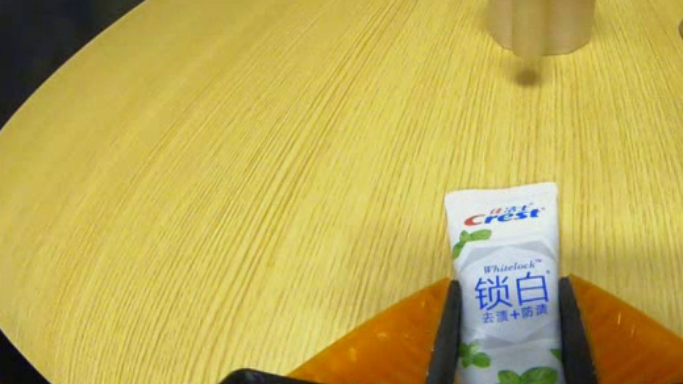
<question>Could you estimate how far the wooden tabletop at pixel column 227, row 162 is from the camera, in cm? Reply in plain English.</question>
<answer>The wooden tabletop at pixel column 227, row 162 is at a depth of 24.5 centimetres.</answer>
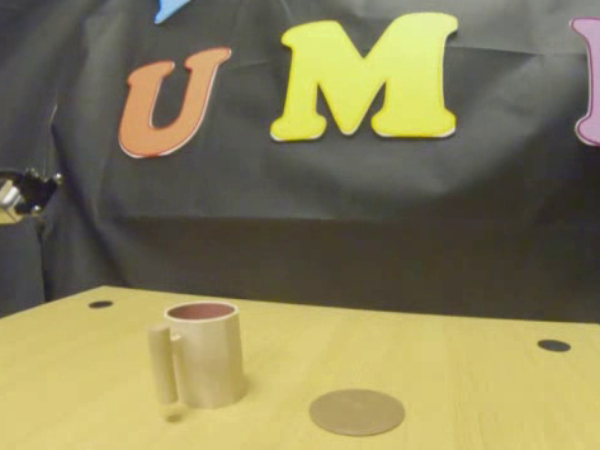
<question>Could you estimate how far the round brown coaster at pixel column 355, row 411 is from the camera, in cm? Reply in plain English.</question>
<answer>The round brown coaster at pixel column 355, row 411 is at a depth of 31.5 centimetres.</answer>
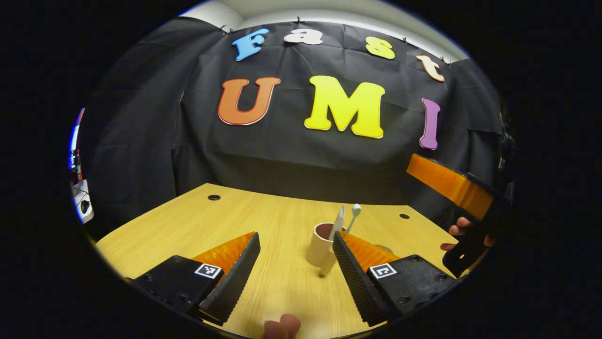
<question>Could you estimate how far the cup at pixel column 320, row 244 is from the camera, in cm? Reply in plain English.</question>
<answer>The cup at pixel column 320, row 244 is at a depth of 24.2 centimetres.</answer>
